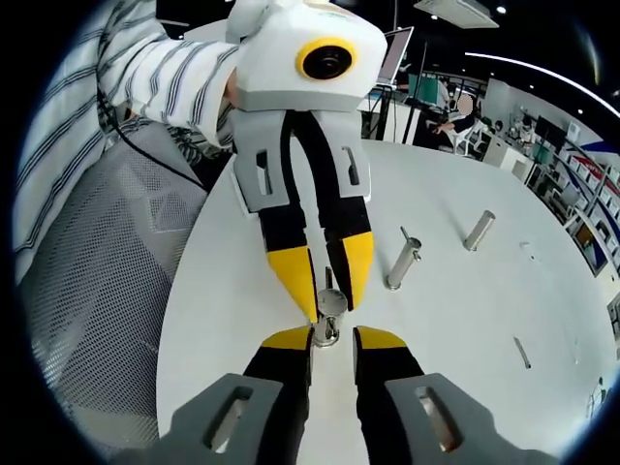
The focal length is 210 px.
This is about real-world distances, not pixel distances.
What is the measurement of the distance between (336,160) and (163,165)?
10.90 inches

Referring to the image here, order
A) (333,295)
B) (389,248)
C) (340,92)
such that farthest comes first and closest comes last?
(389,248), (333,295), (340,92)

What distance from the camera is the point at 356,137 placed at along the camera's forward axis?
122 mm

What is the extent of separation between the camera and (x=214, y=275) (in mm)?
196

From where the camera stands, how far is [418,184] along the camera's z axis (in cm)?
37.6

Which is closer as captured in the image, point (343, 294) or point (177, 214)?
point (343, 294)

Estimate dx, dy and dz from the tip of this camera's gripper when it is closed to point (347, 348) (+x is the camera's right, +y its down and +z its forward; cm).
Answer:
(1.7, 3.2, 3.0)

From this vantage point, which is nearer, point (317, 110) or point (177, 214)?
point (317, 110)

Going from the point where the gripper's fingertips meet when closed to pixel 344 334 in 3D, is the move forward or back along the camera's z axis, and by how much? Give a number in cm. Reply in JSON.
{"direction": "forward", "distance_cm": 3.9}

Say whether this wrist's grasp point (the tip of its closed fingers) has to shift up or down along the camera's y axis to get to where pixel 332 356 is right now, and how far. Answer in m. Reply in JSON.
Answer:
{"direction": "down", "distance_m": 0.036}

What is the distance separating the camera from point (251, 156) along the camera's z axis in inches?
3.92

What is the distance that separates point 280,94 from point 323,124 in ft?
0.117

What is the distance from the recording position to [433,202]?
0.331 metres

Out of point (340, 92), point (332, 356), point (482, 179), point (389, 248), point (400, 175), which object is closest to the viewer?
point (340, 92)

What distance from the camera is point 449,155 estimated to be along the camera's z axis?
1.918ft

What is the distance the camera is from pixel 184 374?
0.383 feet

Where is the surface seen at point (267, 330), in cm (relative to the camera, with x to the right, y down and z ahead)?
(-4.8, 8.1, 16.1)

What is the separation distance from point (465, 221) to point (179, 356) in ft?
1.449

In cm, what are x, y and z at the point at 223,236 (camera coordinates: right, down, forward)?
(-12.5, -0.1, 23.7)

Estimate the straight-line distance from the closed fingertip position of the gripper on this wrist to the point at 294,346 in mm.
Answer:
44

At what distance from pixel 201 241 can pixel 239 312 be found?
4.56 inches

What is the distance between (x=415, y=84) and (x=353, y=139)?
195.0 centimetres

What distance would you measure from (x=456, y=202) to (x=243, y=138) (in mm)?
398

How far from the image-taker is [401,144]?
22.22 inches

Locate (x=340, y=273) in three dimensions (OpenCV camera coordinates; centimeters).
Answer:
(1.1, 2.2, 12.1)

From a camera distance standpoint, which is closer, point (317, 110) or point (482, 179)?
point (317, 110)

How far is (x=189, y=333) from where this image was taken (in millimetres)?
145
